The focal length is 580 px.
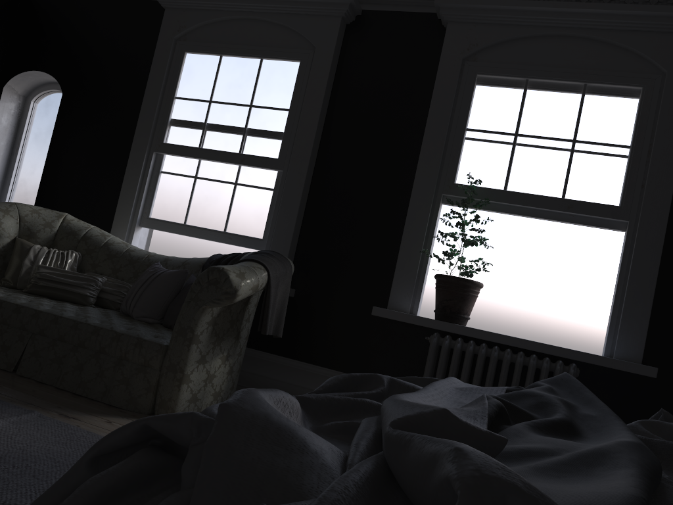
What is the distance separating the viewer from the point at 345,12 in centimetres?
503

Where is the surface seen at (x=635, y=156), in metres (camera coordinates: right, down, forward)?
(2.17, -0.79, 4.24)

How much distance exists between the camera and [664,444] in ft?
4.69

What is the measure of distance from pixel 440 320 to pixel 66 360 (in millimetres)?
2577

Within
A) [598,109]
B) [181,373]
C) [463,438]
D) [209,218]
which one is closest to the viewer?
[463,438]

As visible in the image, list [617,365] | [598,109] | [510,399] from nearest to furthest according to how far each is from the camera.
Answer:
1. [510,399]
2. [617,365]
3. [598,109]

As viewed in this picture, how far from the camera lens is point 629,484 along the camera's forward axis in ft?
2.48

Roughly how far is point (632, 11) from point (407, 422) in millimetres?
4585

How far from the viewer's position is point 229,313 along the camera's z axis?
368 cm

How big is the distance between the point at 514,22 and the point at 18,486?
14.6ft

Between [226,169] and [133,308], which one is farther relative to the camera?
[226,169]

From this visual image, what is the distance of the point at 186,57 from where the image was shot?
5.58 metres

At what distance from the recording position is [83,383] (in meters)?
3.53

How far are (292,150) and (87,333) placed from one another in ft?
7.75

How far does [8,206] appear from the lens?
4.77 meters

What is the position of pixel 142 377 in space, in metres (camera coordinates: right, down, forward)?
(-1.16, 0.67, 3.47)

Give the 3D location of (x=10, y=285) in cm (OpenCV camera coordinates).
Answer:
(-248, 16, 443)

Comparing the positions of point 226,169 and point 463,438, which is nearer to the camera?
point 463,438

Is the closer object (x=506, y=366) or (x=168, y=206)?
(x=506, y=366)

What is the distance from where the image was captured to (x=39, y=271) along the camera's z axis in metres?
4.39

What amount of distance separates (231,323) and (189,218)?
1.97 metres

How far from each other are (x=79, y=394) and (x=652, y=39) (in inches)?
183

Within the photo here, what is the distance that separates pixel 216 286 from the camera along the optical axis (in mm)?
3374
